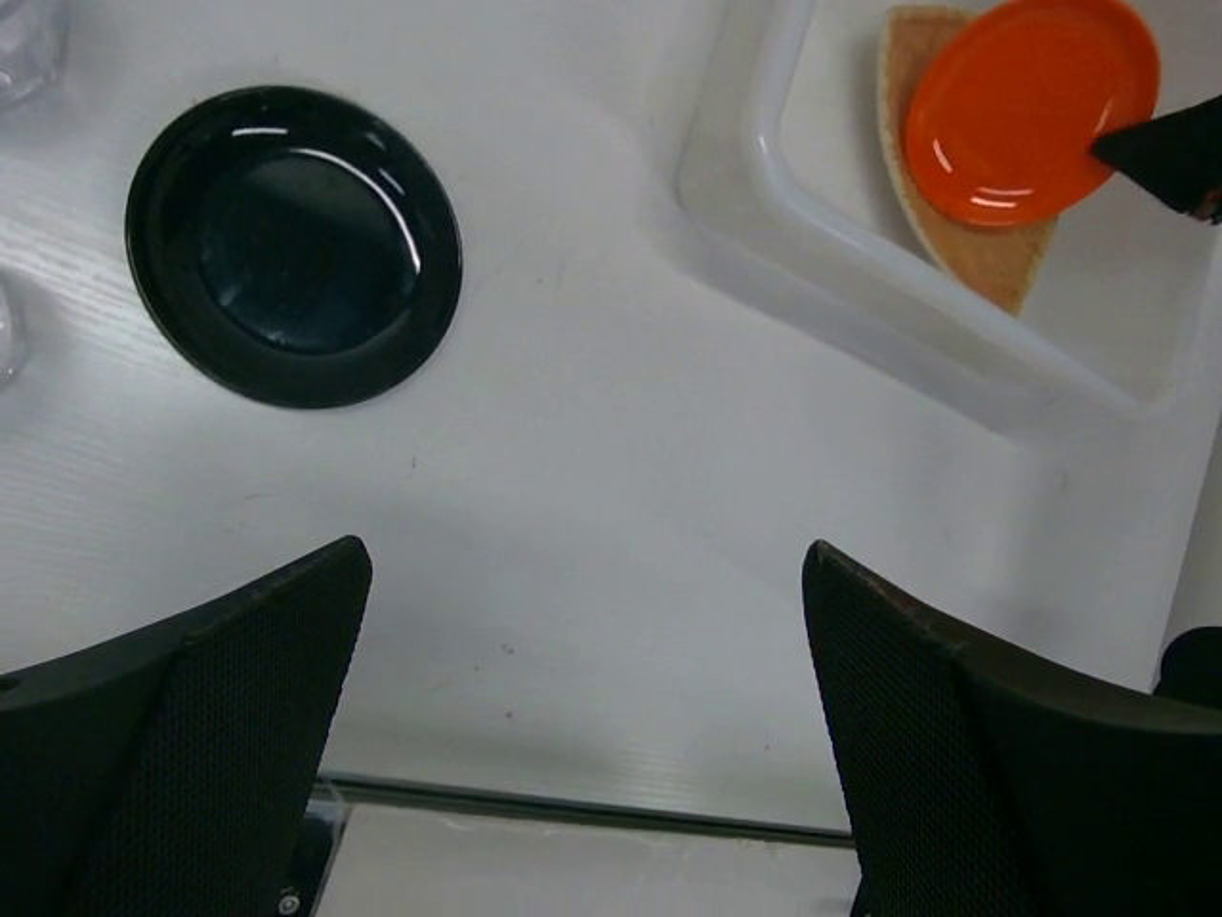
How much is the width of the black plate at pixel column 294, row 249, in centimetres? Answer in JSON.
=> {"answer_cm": 14.8}
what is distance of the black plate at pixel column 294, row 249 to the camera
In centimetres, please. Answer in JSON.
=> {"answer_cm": 36.0}
